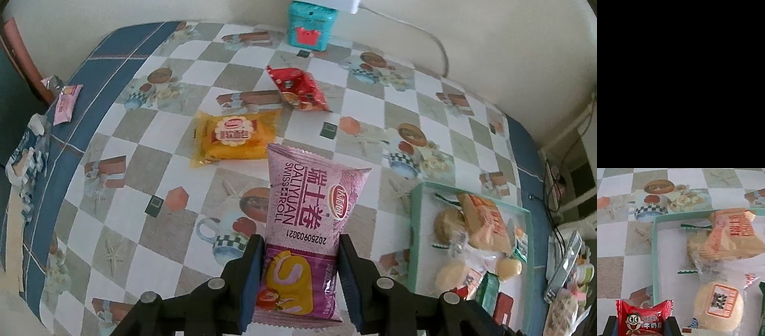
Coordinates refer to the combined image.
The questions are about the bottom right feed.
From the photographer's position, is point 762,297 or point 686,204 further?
point 686,204

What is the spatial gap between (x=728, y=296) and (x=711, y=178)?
22.8 centimetres

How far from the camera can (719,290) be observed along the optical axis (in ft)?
0.554

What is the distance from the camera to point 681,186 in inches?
12.08

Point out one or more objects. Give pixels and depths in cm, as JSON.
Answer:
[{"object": "red milk candy", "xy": [644, 321], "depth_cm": 11.3}]

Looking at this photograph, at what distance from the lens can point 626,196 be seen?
0.299m

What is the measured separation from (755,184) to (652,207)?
0.639ft

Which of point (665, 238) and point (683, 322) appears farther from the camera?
point (665, 238)

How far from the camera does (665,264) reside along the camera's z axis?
0.772 ft

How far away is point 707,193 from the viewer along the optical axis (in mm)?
298

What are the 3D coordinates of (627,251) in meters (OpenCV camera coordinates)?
(-0.075, -0.002, 0.250)

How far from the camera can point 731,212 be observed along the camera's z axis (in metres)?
0.199

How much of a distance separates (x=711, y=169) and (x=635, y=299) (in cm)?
27.2

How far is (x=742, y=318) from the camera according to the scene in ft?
0.669

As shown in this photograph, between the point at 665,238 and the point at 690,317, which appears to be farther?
the point at 665,238

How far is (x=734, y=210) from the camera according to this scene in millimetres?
205

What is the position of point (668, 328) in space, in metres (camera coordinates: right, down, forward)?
(-0.006, 0.044, 0.100)

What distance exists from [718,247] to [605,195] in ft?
0.780
